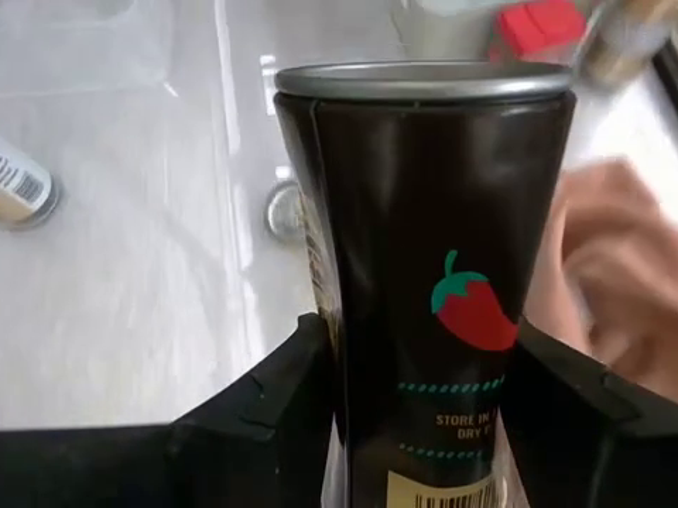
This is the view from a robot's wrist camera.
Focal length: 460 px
Prompt: distance from camera to the dark cylindrical chilli-label jar located at 430,268?
A: 99mm
B: 65mm
Response: B

Prompt: Tell me how far it is between the dark cylindrical chilli-label jar located at 430,268 and the surface at 134,219.
A: 832mm
B: 386mm
Response: B

Prompt: What's the depth to the surface at 95,288?
A: 201mm
B: 382mm
Response: B

Prompt: Please report the distance between the lens and the surface at 238,233.
A: 1159mm
B: 392mm
C: 674mm
D: 228mm
Response: B

